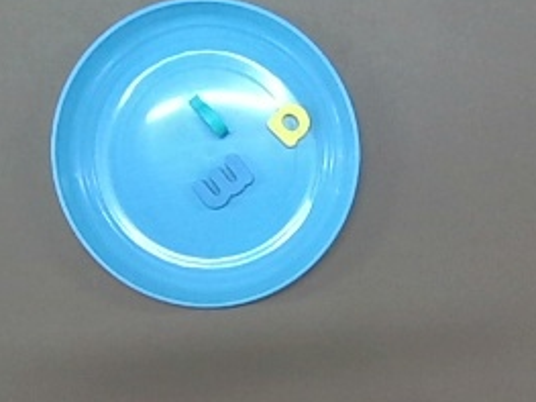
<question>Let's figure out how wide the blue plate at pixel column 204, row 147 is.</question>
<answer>20 cm</answer>
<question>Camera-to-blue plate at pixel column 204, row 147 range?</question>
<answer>52 cm</answer>
